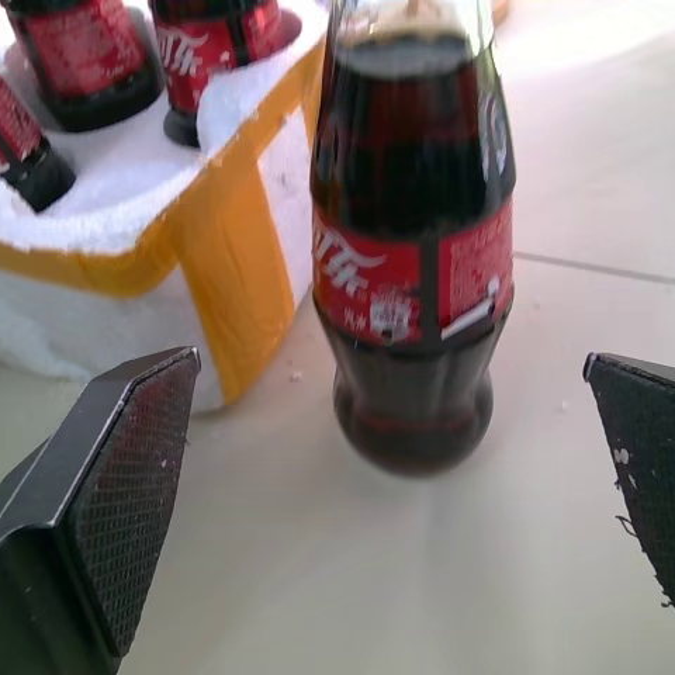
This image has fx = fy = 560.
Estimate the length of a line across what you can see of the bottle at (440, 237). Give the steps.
Real size ≈ 5.1 cm
Edges: (312, 237), (512, 237)
Size in pixels = 512 - 312 = 200 px
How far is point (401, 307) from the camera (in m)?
0.140
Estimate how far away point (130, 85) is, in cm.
26.1
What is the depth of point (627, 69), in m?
0.366
